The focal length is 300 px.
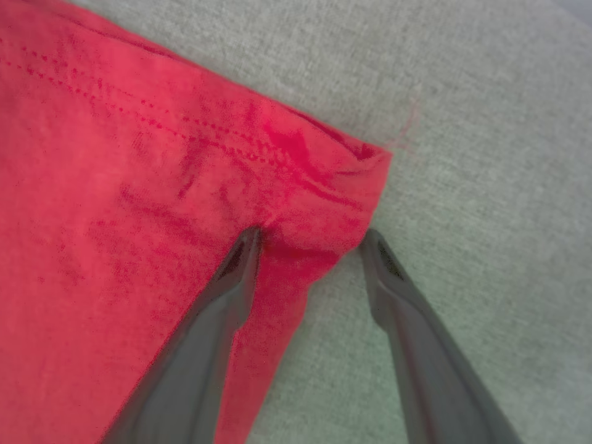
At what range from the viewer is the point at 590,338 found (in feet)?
0.322

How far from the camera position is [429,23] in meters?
0.079

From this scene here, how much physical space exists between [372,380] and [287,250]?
0.048 metres

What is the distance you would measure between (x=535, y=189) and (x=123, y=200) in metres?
0.123

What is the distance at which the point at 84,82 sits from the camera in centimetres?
8.7

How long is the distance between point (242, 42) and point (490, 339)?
117 mm

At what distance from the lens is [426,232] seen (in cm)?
8.9

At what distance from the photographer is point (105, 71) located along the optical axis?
0.087 meters

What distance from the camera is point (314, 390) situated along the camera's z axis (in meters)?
0.090

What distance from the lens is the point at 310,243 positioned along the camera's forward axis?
0.295ft

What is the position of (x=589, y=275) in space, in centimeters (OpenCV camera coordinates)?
(9.8, 1.8, 9.3)

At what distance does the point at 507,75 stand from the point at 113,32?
11.3 centimetres

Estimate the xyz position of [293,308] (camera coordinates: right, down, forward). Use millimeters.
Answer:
(-1, 25, 88)

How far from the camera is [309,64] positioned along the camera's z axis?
0.083 m

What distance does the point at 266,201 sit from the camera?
0.091 meters

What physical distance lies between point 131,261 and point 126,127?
4.0cm

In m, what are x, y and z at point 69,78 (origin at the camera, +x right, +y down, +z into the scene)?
(-0.066, -0.042, 0.087)

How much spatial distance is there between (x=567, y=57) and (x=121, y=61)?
0.430 ft
